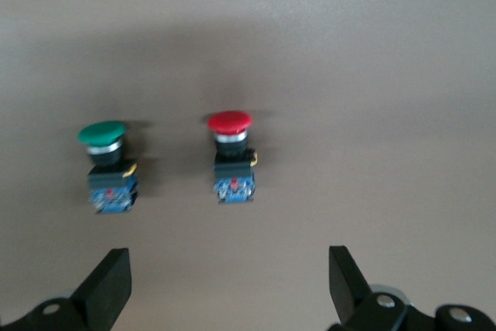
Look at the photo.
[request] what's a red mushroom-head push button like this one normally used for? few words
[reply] stopping a machine, often in an emergency
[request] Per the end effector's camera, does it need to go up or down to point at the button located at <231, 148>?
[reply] Go up to aim at the button located at <231, 148>.
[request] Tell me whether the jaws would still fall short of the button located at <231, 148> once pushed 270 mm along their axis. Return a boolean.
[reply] False
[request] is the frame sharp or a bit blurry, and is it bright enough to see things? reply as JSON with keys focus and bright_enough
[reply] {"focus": "slightly blurry", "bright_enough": true}
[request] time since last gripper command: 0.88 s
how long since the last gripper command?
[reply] 0.88 s
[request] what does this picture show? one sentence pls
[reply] Two mushroom-head push buttons, one green and one red, with blue bases sit on a plain grey surface, with black gripper fingers at the bottom corners.
